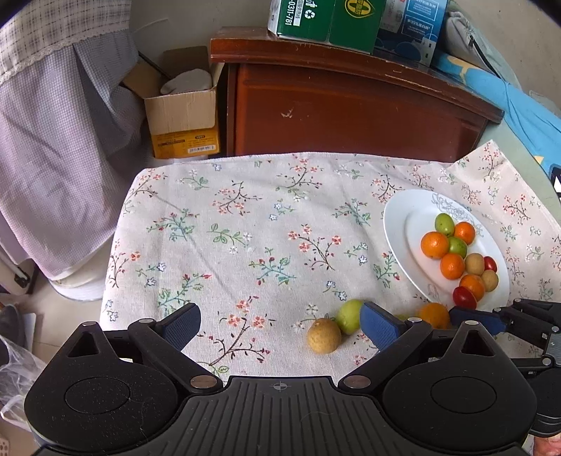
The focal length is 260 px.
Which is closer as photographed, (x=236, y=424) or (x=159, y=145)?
(x=236, y=424)

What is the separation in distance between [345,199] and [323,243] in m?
0.08

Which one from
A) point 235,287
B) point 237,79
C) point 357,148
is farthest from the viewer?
point 357,148

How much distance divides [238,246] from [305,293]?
0.257ft

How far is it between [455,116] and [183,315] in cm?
45.8

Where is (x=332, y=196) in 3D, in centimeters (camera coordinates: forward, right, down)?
(31.4, 6.3, -5.6)

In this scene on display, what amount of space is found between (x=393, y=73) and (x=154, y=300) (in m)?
0.36

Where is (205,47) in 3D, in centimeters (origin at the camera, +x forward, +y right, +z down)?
(51.0, -19.3, -49.7)

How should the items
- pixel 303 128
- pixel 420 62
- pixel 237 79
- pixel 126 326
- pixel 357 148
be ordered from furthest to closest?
pixel 420 62 → pixel 357 148 → pixel 303 128 → pixel 237 79 → pixel 126 326

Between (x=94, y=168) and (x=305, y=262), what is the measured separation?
35.8 centimetres

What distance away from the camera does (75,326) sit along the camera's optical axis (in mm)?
450

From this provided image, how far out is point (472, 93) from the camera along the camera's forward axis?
0.911 feet

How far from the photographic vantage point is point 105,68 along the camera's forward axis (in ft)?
0.86

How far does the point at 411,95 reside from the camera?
0.29m

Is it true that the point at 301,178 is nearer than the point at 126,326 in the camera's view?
No

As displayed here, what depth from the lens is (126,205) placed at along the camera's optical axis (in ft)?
0.87

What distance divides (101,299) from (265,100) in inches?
22.21

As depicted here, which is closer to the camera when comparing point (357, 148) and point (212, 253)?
point (212, 253)

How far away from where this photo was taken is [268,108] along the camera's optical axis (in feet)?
0.96

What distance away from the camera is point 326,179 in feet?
1.08

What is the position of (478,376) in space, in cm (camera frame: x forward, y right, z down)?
(4.8, 5.3, 3.6)

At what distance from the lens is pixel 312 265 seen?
24.8 cm

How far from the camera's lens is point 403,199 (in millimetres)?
311
